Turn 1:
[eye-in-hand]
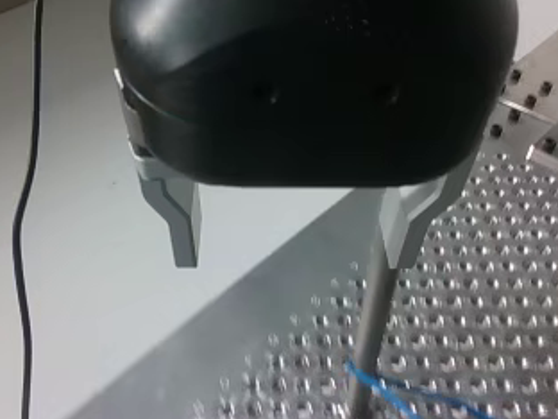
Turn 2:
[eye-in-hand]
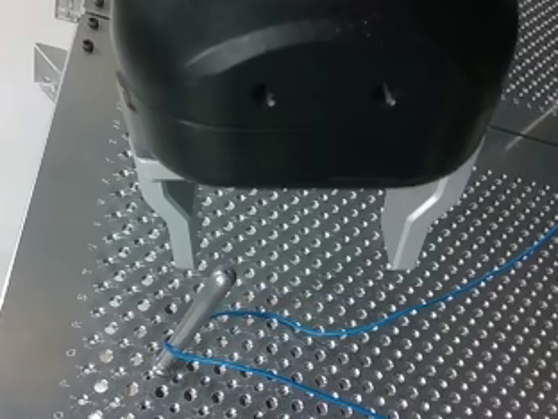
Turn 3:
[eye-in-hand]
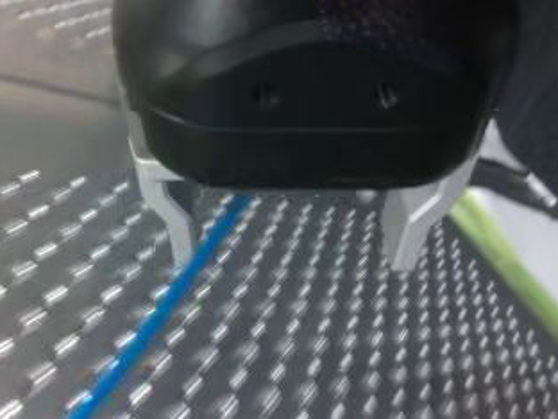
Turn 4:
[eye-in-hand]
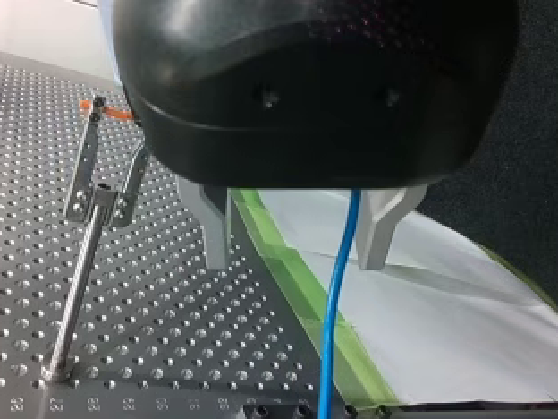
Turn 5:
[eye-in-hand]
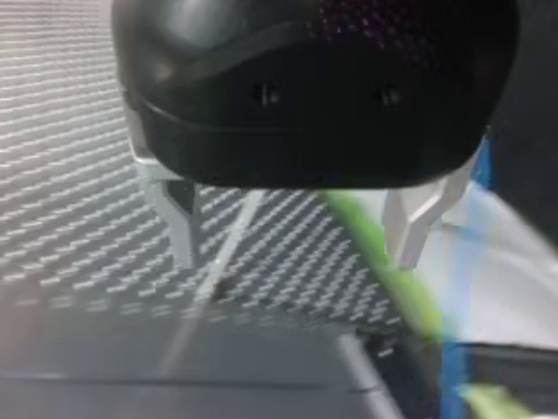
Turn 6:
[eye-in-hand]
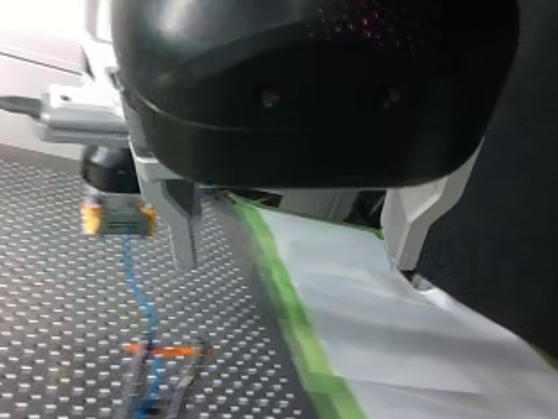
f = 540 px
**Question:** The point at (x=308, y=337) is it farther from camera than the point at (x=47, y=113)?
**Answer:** Yes

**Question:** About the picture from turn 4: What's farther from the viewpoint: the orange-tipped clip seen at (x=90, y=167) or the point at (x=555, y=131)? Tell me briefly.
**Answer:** That's the point at (x=555, y=131).

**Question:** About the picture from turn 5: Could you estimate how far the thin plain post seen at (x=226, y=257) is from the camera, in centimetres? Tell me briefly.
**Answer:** The camera is 36.5 centimeters from the thin plain post seen at (x=226, y=257).

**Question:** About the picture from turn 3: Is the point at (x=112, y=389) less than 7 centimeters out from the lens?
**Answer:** No

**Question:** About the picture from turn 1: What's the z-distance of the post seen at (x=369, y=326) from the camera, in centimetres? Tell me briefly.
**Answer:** Close to 23.7 centimeters.

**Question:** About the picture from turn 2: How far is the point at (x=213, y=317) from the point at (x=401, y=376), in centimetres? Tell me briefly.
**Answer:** Roughly 16.2 centimeters in a straight line.

